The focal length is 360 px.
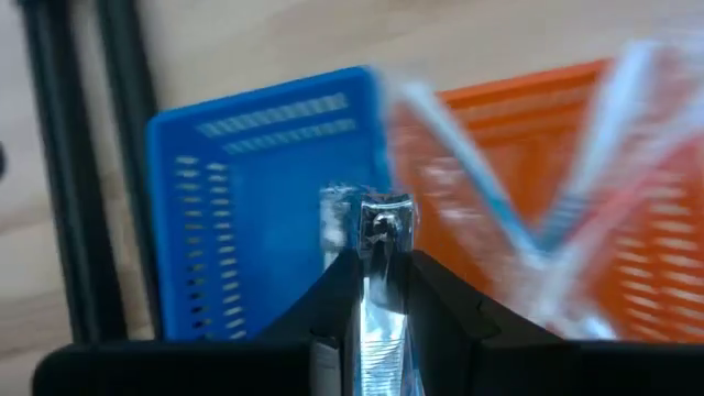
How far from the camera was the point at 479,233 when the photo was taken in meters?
0.151

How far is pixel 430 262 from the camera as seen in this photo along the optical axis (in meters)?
0.095

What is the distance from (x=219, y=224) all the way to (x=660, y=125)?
209mm

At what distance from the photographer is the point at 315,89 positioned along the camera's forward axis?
0.525ft

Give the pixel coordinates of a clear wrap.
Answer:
(380, 230)

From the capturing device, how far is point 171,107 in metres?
0.236

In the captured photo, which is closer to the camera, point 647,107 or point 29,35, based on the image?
point 647,107

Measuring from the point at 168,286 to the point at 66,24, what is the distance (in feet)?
0.685

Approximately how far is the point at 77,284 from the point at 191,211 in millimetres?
106

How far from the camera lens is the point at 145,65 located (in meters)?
0.236

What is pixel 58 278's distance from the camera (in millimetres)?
234

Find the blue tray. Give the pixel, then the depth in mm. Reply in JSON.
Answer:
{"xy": [260, 198], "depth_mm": 216}

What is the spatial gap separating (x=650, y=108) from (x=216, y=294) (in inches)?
8.28

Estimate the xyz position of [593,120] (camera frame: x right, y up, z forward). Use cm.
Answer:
(9.2, 3.1, 13.5)

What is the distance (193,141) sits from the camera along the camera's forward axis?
183 mm

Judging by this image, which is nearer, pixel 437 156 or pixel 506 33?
pixel 437 156

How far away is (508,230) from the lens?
14.5 cm

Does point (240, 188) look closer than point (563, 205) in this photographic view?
No

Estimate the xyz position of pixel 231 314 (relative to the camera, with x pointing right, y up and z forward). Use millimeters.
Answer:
(-69, -63, 198)
